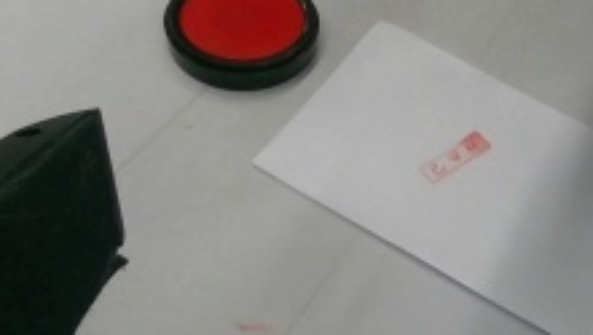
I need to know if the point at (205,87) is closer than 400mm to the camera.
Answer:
Yes
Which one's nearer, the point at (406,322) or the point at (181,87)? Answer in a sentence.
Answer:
Out of the point at (406,322) and the point at (181,87), closest to the camera is the point at (406,322).
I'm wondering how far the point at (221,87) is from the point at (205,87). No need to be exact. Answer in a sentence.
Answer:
In the real scene, the point at (205,87) and the point at (221,87) are separated by 7mm, point to point.
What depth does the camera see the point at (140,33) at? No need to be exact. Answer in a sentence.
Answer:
The distance from the camera to the point at (140,33) is 279mm.
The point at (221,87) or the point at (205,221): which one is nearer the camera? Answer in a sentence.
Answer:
The nearer to the camera, of the point at (221,87) and the point at (205,221), is the point at (205,221).
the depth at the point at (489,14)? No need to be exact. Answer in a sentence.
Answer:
From the look of it, the point at (489,14) is 298mm from the camera.
